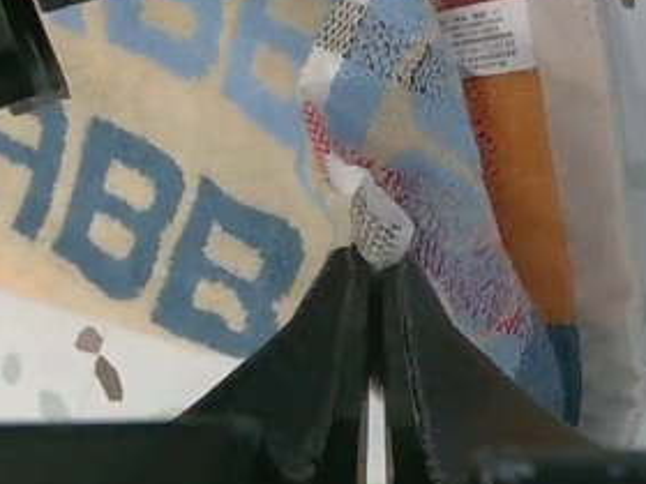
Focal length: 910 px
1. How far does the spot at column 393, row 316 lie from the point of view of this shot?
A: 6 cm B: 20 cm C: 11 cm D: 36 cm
C: 11 cm
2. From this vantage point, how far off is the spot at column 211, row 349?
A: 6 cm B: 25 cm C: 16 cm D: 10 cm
B: 25 cm
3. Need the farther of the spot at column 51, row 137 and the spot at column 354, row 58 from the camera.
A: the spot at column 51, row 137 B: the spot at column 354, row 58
A: the spot at column 51, row 137
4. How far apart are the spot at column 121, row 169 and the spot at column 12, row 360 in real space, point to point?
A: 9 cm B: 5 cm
A: 9 cm
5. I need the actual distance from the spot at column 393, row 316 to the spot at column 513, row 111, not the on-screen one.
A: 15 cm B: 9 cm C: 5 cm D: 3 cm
B: 9 cm
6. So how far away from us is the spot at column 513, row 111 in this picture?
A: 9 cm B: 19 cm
B: 19 cm
